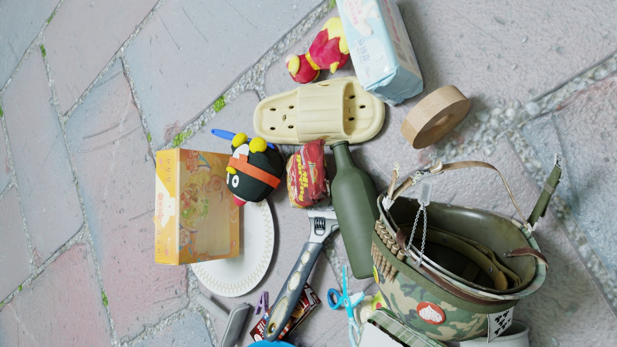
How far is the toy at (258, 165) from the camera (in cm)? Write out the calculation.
Edges: (239, 132), (239, 206)
True size: about 12.8 cm
Size in the image = 206 - 132 = 74 px
Focal length: about 440 px
Depth = focal length * true size / size in the image = 440 * 12.8 / 74 = 76.1 cm
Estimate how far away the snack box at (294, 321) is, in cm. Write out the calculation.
Edges: (309, 285), (254, 341)
True size: about 13.7 cm
Size in the image = sqrt((309 - 254)^2 + (341 - 285)^2) = 78 px
Depth = focal length * true size / size in the image = 440 * 13.7 / 78 = 77.3 cm
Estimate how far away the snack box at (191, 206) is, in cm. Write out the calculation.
Edges: (196, 150), (196, 262)
True size: about 20.3 cm
Size in the image = 262 - 150 = 112 px
Depth = focal length * true size / size in the image = 440 * 20.3 / 112 = 79.8 cm
